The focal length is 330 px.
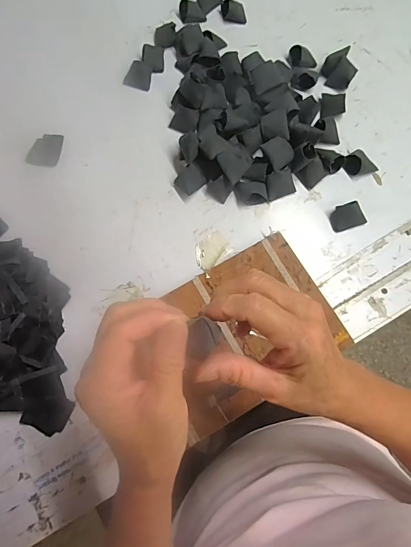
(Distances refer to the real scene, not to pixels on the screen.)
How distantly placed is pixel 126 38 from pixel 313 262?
49.2 cm

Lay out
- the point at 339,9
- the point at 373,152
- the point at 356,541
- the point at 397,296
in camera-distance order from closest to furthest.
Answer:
the point at 356,541 < the point at 397,296 < the point at 373,152 < the point at 339,9

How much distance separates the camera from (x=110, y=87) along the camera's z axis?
0.548 metres

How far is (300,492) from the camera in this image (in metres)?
0.309

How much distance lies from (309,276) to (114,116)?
0.393m

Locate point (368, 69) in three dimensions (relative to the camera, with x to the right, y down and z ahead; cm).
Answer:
(26.8, -33.6, 54.9)

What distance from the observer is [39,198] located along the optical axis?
502mm

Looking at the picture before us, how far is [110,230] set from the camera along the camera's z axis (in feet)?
1.591

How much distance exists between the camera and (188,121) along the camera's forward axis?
1.682ft

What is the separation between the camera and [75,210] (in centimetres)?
49.5

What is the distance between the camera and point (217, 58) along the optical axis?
0.534 metres

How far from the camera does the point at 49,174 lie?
1.684 ft

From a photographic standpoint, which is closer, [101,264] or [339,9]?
[101,264]

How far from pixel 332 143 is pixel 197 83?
0.733 feet

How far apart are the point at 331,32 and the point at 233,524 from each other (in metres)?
0.724

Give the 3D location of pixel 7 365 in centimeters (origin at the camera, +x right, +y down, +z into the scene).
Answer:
(-24.1, 11.2, 40.6)

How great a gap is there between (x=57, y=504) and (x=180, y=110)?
555 millimetres

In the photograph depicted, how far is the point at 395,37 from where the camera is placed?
0.557m

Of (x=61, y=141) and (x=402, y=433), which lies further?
(x=61, y=141)

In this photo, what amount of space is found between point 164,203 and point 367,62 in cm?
41.5

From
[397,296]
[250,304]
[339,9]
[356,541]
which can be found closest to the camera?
[250,304]

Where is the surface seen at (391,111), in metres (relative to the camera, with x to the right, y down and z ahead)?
(0.293, -0.256, 0.526)

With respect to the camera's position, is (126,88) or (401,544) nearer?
(401,544)
